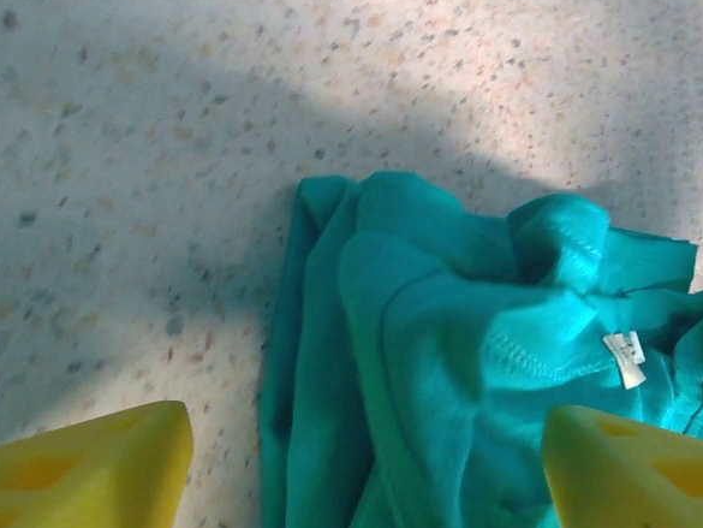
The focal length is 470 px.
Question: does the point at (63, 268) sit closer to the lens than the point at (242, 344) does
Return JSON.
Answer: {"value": true}

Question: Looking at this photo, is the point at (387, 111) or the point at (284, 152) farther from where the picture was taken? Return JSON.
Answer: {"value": "point at (387, 111)"}

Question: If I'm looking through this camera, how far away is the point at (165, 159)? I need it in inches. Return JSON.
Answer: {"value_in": 4.4}

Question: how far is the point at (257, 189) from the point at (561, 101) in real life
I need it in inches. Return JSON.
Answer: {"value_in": 6.1}

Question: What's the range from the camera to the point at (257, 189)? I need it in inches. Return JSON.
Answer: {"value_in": 5.0}

